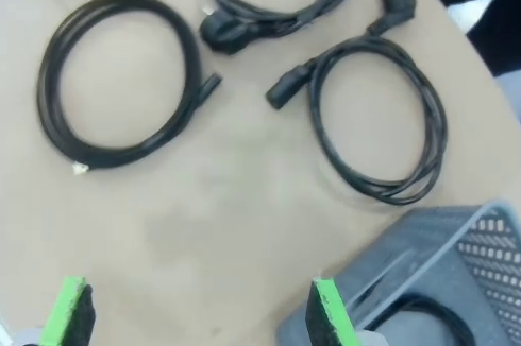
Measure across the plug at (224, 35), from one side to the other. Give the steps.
True span: about 3.5 cm
Opposite edges: (217, 51), (234, 16)
Span in the image = sqrt((234 - 217)^2 + (51 - 16)^2) = 39 px
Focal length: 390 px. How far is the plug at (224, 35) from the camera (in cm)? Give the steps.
Distance from the camera = focal length * true span / span in the image = 390 * 3.5 / 39 = 35.0 cm
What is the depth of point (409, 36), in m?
0.377
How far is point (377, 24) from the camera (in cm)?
36.2
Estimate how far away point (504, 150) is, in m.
0.384
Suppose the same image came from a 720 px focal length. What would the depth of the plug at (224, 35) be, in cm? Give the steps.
Distance from the camera = focal length * true span / span in the image = 720 * 3.5 / 39 = 64.6 cm
